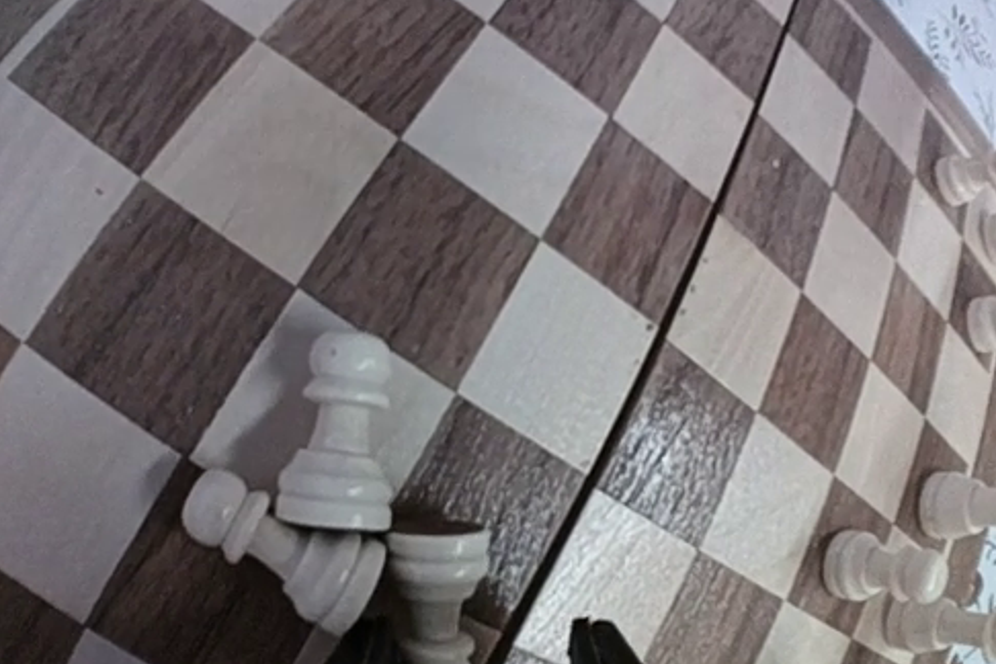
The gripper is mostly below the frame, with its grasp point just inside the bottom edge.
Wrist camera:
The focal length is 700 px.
- Up-down offset from the TCP line to the pawn at (330, 572), per the wrist camera, in cm? Answer in JSON. Use signs: + is down.
- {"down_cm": -1.7}
- how far left-right is the pawn at (330, 572) relative to the hand
I need it in cm. Answer in JSON. Use signs: + is right.
- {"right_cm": -2.0}
- How far does the pawn at (330, 572) lie from the point of view of this shot, in cm? Answer in JSON.
- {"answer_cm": 8.6}
